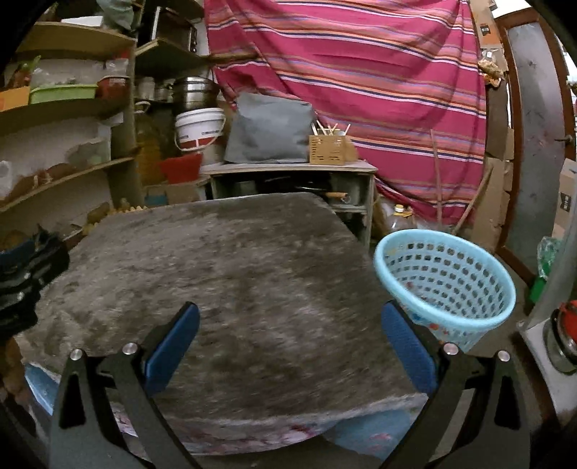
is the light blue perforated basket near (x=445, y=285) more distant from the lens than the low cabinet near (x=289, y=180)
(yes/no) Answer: No
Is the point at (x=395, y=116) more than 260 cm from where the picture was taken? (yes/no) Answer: No
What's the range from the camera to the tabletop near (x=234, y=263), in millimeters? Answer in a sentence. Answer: The estimated depth of the tabletop near (x=234, y=263) from the camera is 328 mm.
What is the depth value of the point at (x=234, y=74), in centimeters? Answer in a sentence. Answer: The point at (x=234, y=74) is at a depth of 109.0 cm.
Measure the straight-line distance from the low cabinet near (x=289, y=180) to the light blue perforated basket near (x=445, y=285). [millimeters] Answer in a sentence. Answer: A string stretched from the low cabinet near (x=289, y=180) to the light blue perforated basket near (x=445, y=285) would measure 867 mm.
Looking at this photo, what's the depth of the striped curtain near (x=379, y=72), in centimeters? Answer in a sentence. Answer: Relative to the camera, the striped curtain near (x=379, y=72) sits at a depth of 97.0 cm.
